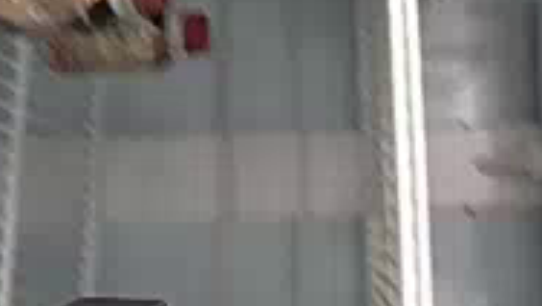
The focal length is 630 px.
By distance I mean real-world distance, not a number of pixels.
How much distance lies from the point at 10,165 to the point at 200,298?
248 mm

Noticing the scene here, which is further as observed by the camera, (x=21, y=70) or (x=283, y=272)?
(x=283, y=272)

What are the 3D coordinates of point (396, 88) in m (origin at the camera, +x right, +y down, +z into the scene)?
(0.066, -0.034, 0.324)

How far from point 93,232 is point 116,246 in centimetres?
2.7

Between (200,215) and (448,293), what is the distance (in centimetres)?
26.7

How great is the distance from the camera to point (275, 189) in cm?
65.9

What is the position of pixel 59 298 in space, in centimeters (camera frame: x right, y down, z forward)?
(-19.2, 13.4, 64.4)

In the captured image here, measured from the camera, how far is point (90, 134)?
2.229 feet

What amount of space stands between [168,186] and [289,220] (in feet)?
0.42

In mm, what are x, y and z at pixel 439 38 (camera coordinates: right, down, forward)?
(186, -126, 668)

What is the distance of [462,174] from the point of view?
0.64 meters

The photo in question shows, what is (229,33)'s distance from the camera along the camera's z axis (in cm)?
70.2

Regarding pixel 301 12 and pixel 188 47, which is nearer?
pixel 188 47

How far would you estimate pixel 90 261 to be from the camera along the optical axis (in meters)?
0.67

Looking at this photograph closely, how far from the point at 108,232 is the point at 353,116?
27.5 cm

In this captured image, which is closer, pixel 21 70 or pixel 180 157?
pixel 21 70

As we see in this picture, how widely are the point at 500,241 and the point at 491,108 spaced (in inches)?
5.63

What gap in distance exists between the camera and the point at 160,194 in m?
0.67

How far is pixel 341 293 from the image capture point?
65.7 centimetres

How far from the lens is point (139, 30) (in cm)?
52.9

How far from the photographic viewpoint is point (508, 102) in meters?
0.65
